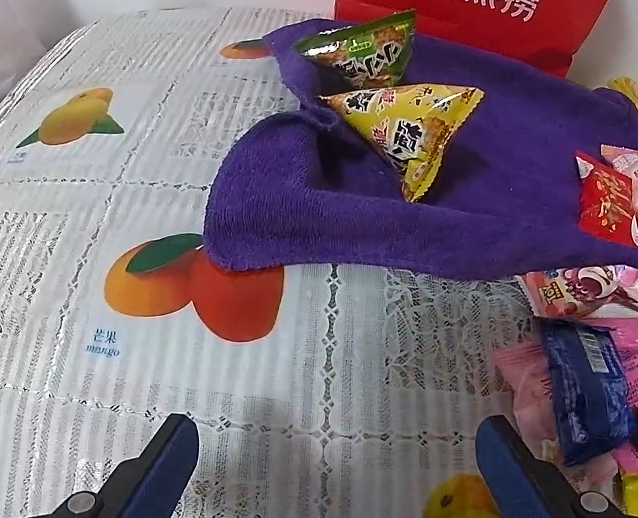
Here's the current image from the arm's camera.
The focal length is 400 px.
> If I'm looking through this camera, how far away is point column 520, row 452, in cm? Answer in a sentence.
From where the picture was taken, point column 520, row 452 is about 8.2 centimeters away.
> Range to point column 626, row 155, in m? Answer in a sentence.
The range from the camera to point column 626, row 155 is 0.248 meters.
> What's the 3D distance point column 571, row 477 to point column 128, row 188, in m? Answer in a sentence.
From point column 571, row 477 to point column 128, row 188 it is 0.255 meters.
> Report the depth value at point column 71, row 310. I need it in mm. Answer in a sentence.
Point column 71, row 310 lies at roughly 159 millimeters from the camera.
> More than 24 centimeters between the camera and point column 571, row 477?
no
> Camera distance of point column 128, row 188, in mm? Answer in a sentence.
From where the picture was taken, point column 128, row 188 is about 204 millimeters away.
